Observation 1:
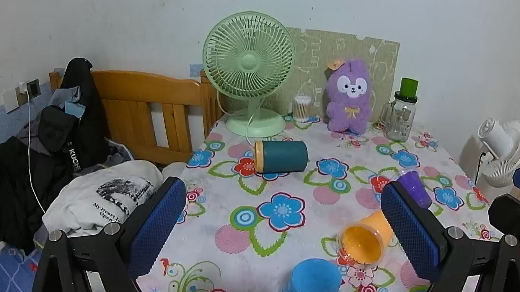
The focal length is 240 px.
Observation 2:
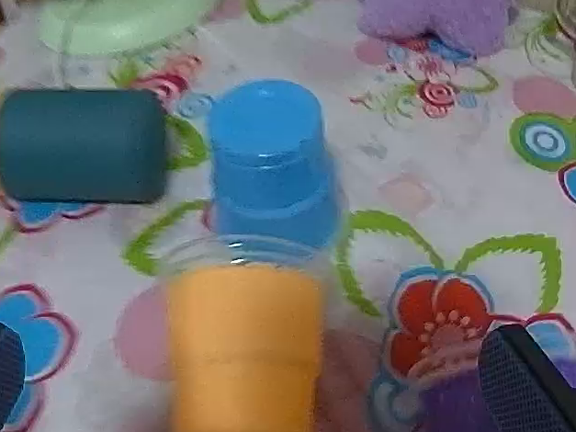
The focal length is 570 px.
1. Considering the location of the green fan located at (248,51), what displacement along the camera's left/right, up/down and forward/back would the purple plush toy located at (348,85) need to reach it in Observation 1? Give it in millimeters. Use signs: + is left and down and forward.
+268, -58, -160
